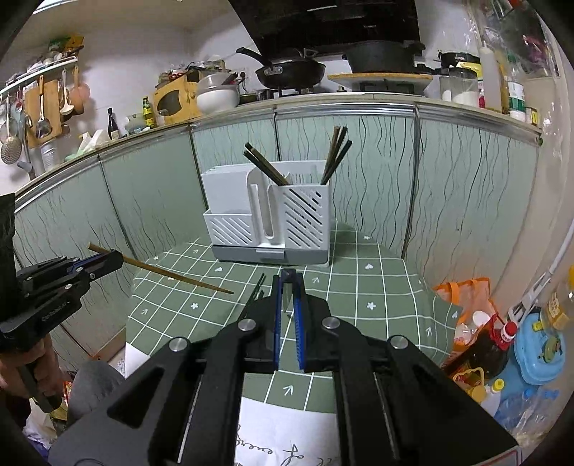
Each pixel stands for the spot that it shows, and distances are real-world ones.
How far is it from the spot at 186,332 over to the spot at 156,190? It's about 70.1 centimeters.
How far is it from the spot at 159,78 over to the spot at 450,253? It's about 176.3 centimeters.
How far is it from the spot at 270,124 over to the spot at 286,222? It's about 47.0 centimeters.
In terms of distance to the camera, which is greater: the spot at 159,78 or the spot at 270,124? It's the spot at 159,78.
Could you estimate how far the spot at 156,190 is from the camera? That's 79.3 centimeters.
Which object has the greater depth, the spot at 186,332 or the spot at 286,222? the spot at 286,222
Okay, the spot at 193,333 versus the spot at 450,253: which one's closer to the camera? That's the spot at 193,333.
